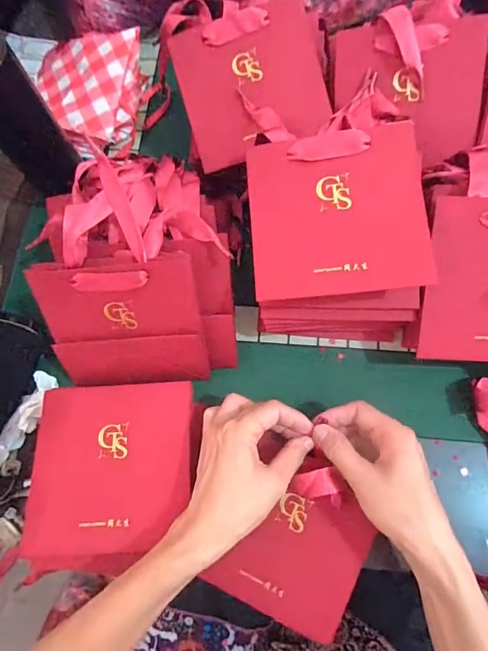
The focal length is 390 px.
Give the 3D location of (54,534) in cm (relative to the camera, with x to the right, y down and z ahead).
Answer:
(-15.8, 17.4, 32.9)

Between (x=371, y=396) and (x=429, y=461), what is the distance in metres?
0.08

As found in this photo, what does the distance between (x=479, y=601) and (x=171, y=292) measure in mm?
324

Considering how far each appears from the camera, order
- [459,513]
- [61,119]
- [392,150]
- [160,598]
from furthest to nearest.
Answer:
1. [61,119]
2. [459,513]
3. [392,150]
4. [160,598]

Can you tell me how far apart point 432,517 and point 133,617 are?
8.59 inches

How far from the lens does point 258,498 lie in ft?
0.96

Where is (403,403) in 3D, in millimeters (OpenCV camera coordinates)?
(157, 77, 389)

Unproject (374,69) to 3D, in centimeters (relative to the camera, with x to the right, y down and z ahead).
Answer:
(12.9, -25.2, 38.9)

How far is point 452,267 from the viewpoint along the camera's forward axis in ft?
1.11

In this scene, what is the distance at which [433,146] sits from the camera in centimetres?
40.4

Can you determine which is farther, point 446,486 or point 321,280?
point 446,486

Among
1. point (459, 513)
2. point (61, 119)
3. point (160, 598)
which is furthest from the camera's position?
point (61, 119)

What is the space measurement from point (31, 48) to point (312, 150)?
0.51m

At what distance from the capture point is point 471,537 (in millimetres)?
358

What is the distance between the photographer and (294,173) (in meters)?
0.34

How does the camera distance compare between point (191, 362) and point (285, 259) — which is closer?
point (285, 259)

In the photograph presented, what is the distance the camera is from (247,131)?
1.316 feet

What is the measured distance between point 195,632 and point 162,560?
16.0 cm

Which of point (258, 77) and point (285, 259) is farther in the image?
point (258, 77)

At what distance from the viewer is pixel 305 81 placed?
400 mm

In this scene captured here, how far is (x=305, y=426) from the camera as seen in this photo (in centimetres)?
33.6

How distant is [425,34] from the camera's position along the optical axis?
14.95 inches

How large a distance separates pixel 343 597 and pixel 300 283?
266mm
